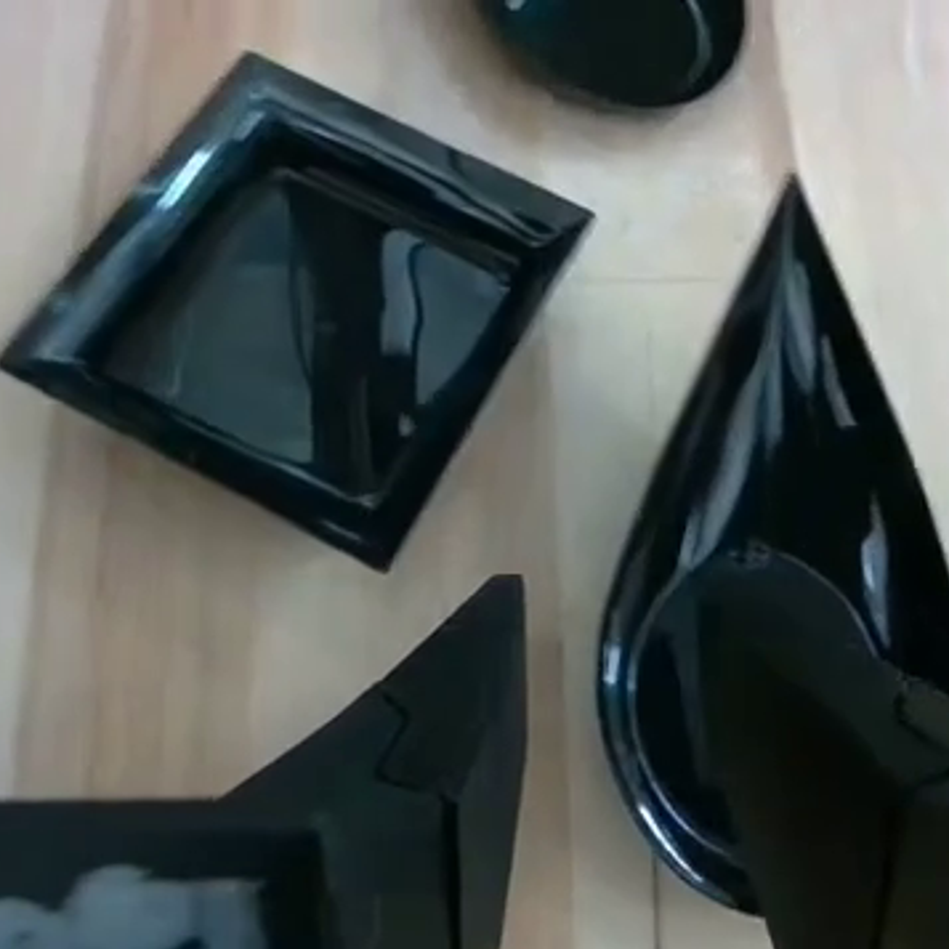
<question>how to center the jaws on the square plate at (277,328)? left or right, up or down, how much
Answer in metres. Format: JSON Positive means right and up.</question>
<answer>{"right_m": -0.051, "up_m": 0.031}</answer>
<question>how far is the black teardrop plate at (785,477) away from the gripper tips
Answer in metres. Format: JSON</question>
<answer>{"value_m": 0.029}</answer>
<question>Determine if the end effector, advanced 0.075m along its pointing direction, would still be short of the square plate at (277,328). Format: JSON</question>
<answer>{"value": false}</answer>
